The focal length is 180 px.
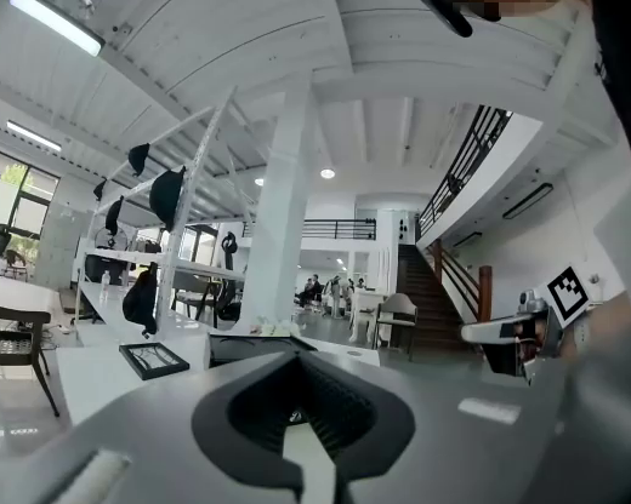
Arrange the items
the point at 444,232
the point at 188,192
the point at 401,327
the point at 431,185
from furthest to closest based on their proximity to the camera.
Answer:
the point at 431,185 > the point at 444,232 > the point at 401,327 > the point at 188,192

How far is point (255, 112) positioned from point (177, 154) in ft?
3.03

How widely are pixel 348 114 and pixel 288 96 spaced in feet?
13.73

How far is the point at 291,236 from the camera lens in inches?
40.94

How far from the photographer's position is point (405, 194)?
6.85m

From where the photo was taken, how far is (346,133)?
17.032ft

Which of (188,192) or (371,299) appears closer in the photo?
(188,192)

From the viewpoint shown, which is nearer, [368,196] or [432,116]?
[432,116]

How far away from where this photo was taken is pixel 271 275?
921mm

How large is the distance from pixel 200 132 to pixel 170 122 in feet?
6.01

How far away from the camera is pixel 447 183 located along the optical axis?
168.23 inches

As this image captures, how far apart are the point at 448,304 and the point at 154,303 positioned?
457.6 cm

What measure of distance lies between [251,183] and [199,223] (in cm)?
452.7

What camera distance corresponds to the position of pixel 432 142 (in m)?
5.21

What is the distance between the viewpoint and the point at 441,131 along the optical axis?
469.9cm

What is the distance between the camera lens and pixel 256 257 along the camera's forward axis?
974 millimetres

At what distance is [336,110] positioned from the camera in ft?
14.27

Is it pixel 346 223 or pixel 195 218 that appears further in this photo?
pixel 346 223

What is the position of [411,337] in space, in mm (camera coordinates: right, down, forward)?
(1261, 1078, 2099)

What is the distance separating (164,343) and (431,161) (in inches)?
329.96

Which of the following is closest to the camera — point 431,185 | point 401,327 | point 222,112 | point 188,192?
point 188,192

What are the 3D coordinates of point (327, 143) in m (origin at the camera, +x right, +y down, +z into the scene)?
(0.431, -3.611, 5.670)

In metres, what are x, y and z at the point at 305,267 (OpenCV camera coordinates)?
(-0.395, 0.584, 7.006)
